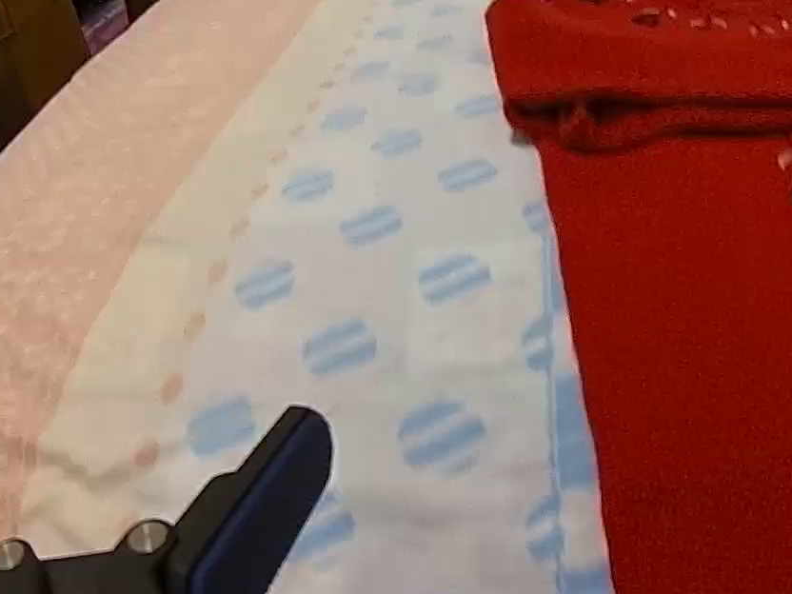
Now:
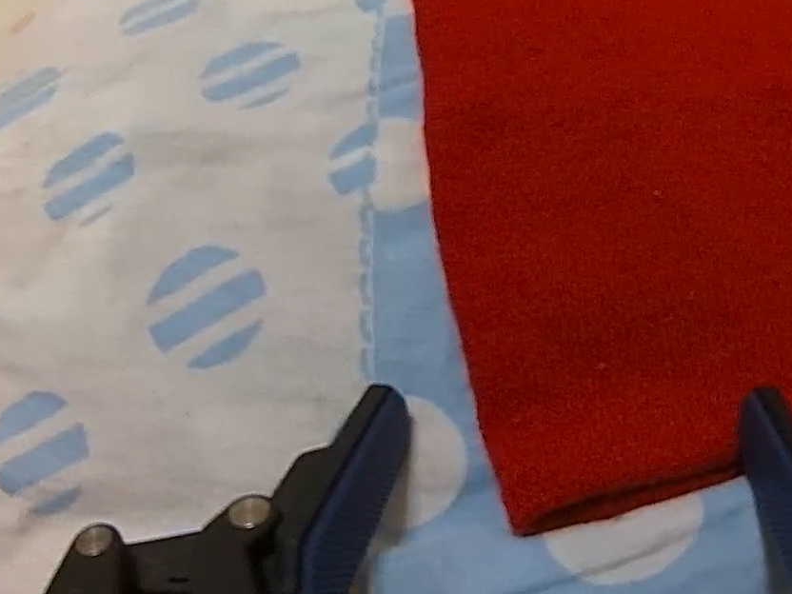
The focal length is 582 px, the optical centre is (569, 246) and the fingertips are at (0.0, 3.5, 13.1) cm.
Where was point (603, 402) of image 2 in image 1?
out of view
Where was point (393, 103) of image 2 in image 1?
[571, 474]
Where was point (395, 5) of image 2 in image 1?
[561, 363]
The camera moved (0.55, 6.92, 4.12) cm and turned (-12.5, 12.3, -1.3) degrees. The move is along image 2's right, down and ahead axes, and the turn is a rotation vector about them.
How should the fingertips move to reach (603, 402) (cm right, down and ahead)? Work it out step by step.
Match in image 1: out of view, so can't triangulate
Depth by eye ≈ 10.6 cm
Right of the camera = (x − centre x) × depth ÷ focal length = (603 − 569) × 10.6 ÷ 582 = 0.6 cm
Down from the camera = (y − centre y) × depth ÷ focal length = (402 − 246) × 10.6 ÷ 582 = 2.8 cm
Offset = (right, down, depth) − fingertips = (0.6, 2.8, 10.6) − (0.0, 3.5, 13.1) = (0.6, -0.7, -2.5) cm
Between the fingers? maybe
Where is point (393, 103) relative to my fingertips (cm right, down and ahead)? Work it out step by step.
Match in image 1: (571, 474)
Lens distortion: too large to triangulate
Depth by eye ≈ 14.0 cm
Right of the camera ≈ -4.5 cm
Down from the camera ≈ -3.6 cm
Offset = (right, down, depth) − fingertips = (-4.5, -3.6, 14.0) − (0.0, 3.5, 13.1) = (-4.5, -7.1, 0.9) cm
Between the fingers? no
